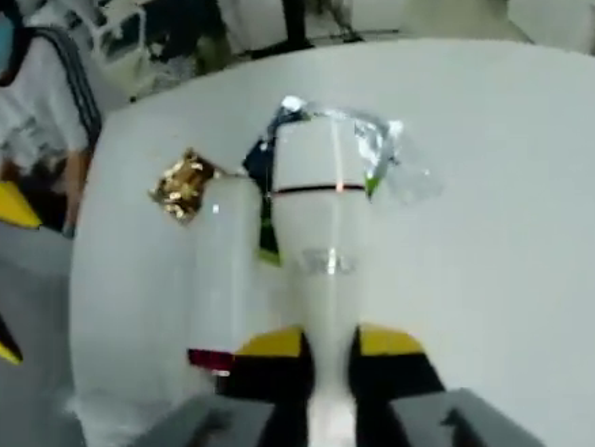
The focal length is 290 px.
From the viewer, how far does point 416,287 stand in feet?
0.595

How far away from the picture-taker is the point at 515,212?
189 mm

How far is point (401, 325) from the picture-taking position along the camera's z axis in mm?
172

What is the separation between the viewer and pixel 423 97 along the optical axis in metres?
0.258

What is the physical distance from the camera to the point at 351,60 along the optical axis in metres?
0.299

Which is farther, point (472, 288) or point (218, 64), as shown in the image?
point (218, 64)

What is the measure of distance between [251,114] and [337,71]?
0.113m

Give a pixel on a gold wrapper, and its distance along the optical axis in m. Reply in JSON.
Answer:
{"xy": [181, 185], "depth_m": 0.247}

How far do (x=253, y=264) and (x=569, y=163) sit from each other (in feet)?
1.090

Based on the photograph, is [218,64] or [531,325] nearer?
[531,325]

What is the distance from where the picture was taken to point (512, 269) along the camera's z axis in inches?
6.73

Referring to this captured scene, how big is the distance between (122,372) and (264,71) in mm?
351

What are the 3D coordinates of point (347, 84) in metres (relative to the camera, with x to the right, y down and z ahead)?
(0.051, -0.150, 0.279)

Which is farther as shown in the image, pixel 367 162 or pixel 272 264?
pixel 367 162

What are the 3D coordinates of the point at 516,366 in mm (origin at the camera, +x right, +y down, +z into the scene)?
(152, 109, 140)

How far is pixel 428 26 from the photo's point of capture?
1569 mm

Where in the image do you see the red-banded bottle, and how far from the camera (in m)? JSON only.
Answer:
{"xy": [222, 284], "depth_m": 0.166}

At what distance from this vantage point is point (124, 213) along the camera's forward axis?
9.71 inches

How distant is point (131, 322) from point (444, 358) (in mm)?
239

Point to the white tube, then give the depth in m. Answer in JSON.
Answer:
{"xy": [319, 218], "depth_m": 0.108}
